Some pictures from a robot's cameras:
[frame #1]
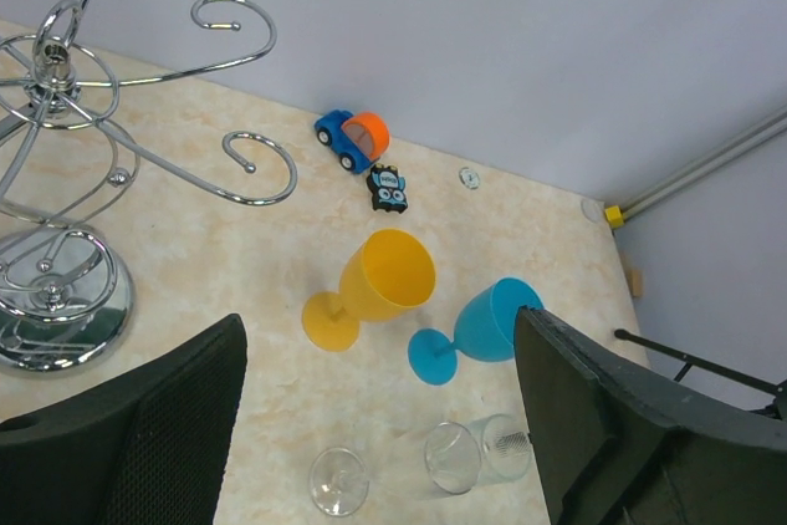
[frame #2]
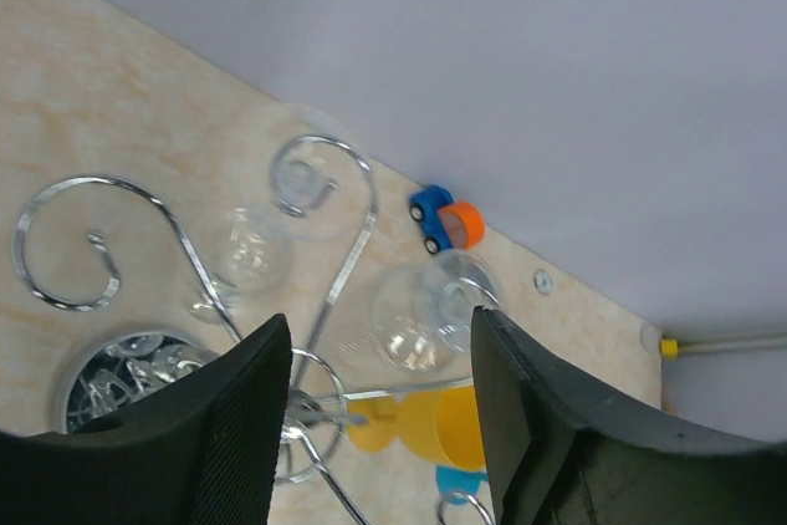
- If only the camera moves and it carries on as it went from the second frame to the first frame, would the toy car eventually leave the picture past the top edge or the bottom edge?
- The top edge.
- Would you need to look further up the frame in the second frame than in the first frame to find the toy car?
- No.
